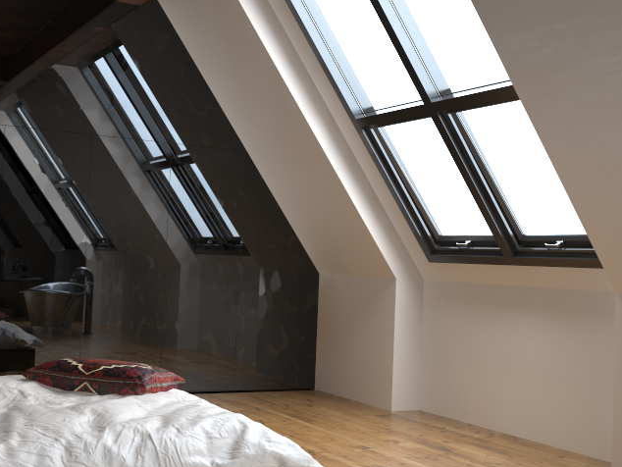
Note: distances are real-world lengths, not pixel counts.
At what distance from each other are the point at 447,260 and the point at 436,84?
1466 millimetres

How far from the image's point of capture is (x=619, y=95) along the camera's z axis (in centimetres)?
417

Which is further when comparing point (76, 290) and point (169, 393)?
point (76, 290)

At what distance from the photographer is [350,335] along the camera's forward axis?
23.5 feet

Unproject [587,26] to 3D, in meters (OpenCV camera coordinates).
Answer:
(1.25, -0.94, 4.07)

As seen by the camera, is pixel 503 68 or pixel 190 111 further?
pixel 190 111

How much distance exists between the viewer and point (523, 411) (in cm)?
590

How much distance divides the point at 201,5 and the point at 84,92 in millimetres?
1114

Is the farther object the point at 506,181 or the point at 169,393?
the point at 506,181

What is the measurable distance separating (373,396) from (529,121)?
272 centimetres

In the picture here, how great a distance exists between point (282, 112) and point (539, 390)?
2.64 m

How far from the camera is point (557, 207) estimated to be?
539cm

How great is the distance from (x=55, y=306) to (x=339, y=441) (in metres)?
2.42

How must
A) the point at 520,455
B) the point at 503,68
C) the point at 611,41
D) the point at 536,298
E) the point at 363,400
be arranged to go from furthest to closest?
the point at 363,400, the point at 536,298, the point at 520,455, the point at 503,68, the point at 611,41

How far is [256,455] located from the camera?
3601mm

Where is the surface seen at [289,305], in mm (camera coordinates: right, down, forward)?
(-184, 617, 7472)

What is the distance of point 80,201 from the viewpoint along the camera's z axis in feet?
21.4

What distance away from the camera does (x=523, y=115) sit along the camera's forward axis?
5103 millimetres

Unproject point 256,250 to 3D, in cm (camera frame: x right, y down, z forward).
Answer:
(-46, 14, 731)

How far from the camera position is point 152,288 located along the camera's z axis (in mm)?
6817

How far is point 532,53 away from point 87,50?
11.7 ft

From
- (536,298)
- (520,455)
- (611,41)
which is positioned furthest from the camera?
(536,298)

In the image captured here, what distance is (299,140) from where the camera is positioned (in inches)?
257
